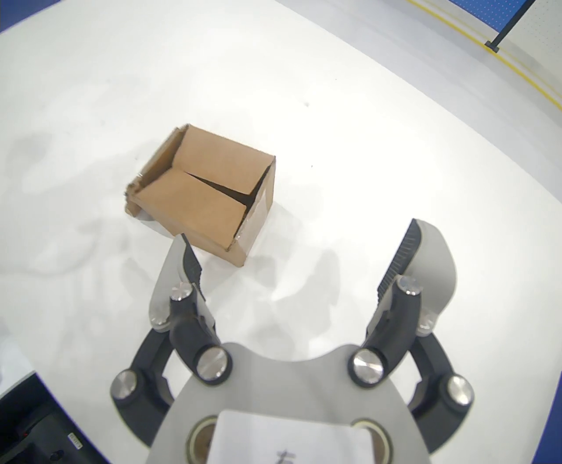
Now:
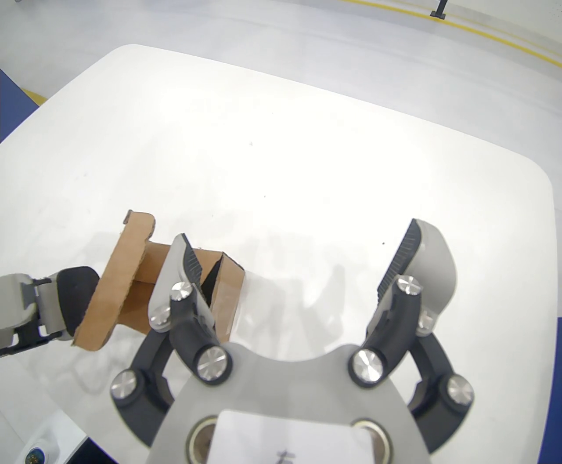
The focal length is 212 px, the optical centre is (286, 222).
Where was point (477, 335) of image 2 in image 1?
[496, 368]
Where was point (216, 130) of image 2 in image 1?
[271, 76]
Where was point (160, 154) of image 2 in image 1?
[202, 82]
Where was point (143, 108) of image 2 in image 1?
[191, 27]
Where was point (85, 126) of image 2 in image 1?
[119, 28]
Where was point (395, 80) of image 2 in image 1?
[435, 96]
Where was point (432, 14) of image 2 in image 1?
[486, 43]
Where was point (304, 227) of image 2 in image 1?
[350, 211]
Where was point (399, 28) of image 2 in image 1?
[452, 46]
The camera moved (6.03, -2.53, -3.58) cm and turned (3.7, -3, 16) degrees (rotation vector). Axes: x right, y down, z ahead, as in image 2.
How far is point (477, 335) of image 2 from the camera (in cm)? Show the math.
Same point in image 1: (496, 368)
Lens distortion: too large to triangulate
Depth ≈ 22.2 cm
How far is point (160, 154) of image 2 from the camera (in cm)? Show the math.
Same point in image 1: (202, 82)
Lens distortion: too large to triangulate
Depth ≈ 34.1 cm
